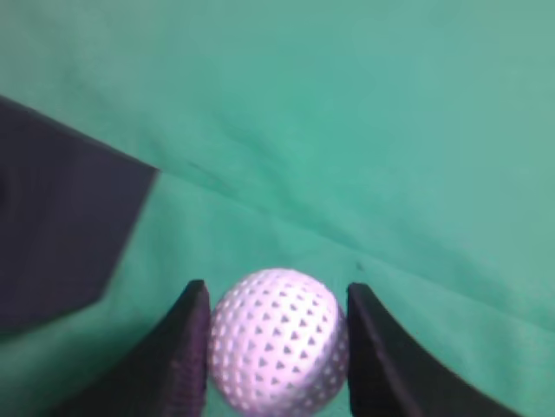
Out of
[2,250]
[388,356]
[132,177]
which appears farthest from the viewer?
[132,177]

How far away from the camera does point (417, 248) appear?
233mm

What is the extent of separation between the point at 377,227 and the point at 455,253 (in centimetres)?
4.4

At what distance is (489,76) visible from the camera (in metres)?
0.237

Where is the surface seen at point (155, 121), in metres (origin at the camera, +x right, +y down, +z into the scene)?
(-0.072, -0.042, 0.248)

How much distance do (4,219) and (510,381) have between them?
0.250 m

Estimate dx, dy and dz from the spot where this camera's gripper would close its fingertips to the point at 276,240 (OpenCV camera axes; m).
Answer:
(-0.001, 0.001, 0.117)

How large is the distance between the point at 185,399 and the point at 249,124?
0.593 ft

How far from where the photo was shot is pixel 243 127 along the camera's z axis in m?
0.244

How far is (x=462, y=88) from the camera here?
23.8cm

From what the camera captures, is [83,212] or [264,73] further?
[264,73]

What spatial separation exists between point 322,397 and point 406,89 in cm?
18.5

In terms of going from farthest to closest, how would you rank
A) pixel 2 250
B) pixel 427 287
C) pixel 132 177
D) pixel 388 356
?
pixel 427 287
pixel 132 177
pixel 2 250
pixel 388 356

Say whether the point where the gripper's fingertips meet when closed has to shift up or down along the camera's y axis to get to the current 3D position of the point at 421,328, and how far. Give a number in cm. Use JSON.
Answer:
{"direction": "down", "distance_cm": 4.8}

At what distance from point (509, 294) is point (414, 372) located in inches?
7.22

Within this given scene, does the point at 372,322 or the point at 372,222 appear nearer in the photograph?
the point at 372,322

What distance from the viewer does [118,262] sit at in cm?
23.7

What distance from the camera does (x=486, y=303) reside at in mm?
229

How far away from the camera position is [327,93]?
0.796 ft

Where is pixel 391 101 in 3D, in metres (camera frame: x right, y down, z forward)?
(0.063, -0.051, 0.240)

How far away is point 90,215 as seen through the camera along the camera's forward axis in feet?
0.606

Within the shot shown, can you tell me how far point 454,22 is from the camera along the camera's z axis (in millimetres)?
240

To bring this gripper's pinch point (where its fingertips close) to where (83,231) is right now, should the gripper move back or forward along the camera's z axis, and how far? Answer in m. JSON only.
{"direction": "forward", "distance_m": 0.063}

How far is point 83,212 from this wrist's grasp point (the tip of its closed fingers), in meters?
0.101

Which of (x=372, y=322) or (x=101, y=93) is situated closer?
(x=372, y=322)

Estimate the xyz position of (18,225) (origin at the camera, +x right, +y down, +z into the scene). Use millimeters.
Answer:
(-99, 12, 163)

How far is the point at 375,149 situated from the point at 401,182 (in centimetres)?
2.3
